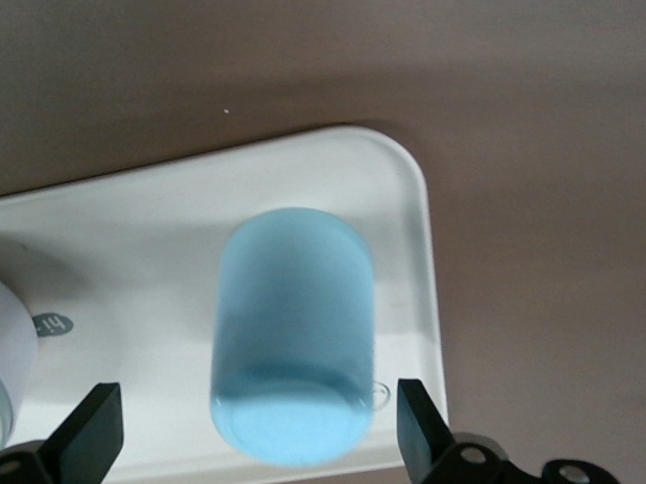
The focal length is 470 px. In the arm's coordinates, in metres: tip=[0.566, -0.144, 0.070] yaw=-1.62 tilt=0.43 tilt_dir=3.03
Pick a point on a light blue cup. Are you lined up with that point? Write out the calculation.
Light blue cup: pixel (294, 334)
Going straight down, the gripper lands at: (262, 389)
Offset right in the image ≈ 0.012 m
Offset up in the image ≈ 0.026 m
Image right, in the arm's axes = (cos(yaw), sin(yaw)) = (cos(-1.62), sin(-1.62)) = (-0.049, -0.999)
Image up, in the arm's axes = (-sin(yaw), cos(yaw)) = (0.999, -0.049)
Move = offset right × image right + offset up × image up = 0.012 × (-0.049, -0.999) + 0.026 × (0.999, -0.049) = (0.025, -0.013) m
Goal = tip + move = (0.566, -0.144) + (0.025, -0.013) = (0.591, -0.157) m
Distance to move = √(0.025² + (-0.013)²) = 0.028 m
Lined up (within 0.02 m)? 0.028 ≥ 0.02, so no
